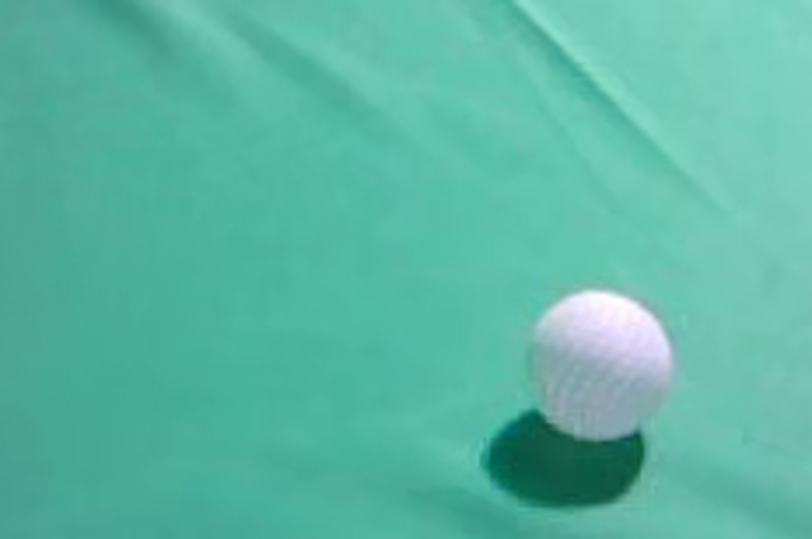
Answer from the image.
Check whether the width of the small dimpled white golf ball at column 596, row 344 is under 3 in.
Yes.
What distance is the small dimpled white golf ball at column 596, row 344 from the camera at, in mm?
449 mm.
